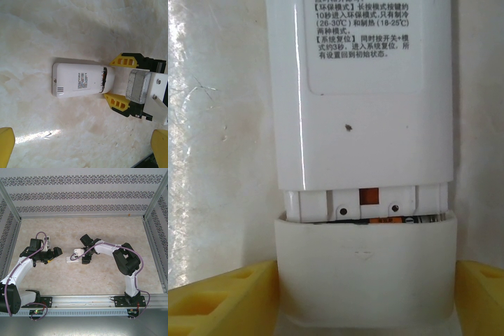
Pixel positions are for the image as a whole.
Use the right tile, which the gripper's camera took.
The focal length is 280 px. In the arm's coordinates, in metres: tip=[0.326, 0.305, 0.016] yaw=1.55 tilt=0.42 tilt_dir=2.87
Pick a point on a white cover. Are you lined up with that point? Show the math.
White cover: pixel (365, 269)
Going straight down, the gripper lands at: (368, 274)
Gap right in the picture ~ -0.002 m
Gap up in the picture ~ 0.007 m
Picture right, in the arm's axes = (cos(yaw), sin(yaw)) = (cos(1.55), sin(1.55)) = (0.021, 1.000)
Picture up, in the arm's axes = (-sin(yaw), cos(yaw)) = (-1.000, 0.021)
Move = gap right * picture right + gap up * picture up = -0.002 * (0.021, 1.000) + 0.007 * (-1.000, 0.021) = (-0.007, -0.002) m
Target = tip + move = (0.326, 0.305) + (-0.007, -0.002) = (0.319, 0.303) m
Length of the move = sqrt((-0.007)**2 + (-0.002)**2) = 0.007 m
Lined up (within 0.02 m)? 0.007 < 0.02, so yes
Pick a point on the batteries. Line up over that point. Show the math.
Batteries: pixel (387, 221)
Going straight down, the gripper lands at: (368, 274)
Gap right in the picture ~ 0.005 m
Gap up in the picture ~ 0.020 m
Picture right, in the arm's axes = (cos(yaw), sin(yaw)) = (cos(1.55), sin(1.55)) = (0.021, 1.000)
Picture up, in the arm's axes = (-sin(yaw), cos(yaw)) = (-1.000, 0.021)
Move = gap right * picture right + gap up * picture up = 0.005 * (0.021, 1.000) + 0.020 * (-1.000, 0.021) = (-0.020, 0.005) m
Target = tip + move = (0.326, 0.305) + (-0.020, 0.005) = (0.306, 0.310) m
Length of the move = sqrt((-0.020)**2 + 0.005**2) = 0.021 m
Lined up before the move (within 0.02 m)? 0.021 >= 0.02, so no
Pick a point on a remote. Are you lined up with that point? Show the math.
Remote: pixel (362, 105)
Going straight down, the gripper lands at: (368, 274)
Gap right in the picture ~ -0.003 m
Gap up in the picture ~ 0.054 m
Picture right, in the arm's axes = (cos(yaw), sin(yaw)) = (cos(1.55), sin(1.55)) = (0.021, 1.000)
Picture up, in the arm's axes = (-sin(yaw), cos(yaw)) = (-1.000, 0.021)
Move = gap right * picture right + gap up * picture up = -0.003 * (0.021, 1.000) + 0.054 * (-1.000, 0.021) = (-0.054, -0.002) m
Target = tip + move = (0.326, 0.305) + (-0.054, -0.002) = (0.272, 0.303) m
Length of the move = sqrt((-0.054)**2 + (-0.002)**2) = 0.054 m
Lined up (within 0.02 m)? 0.054 >= 0.02, so no
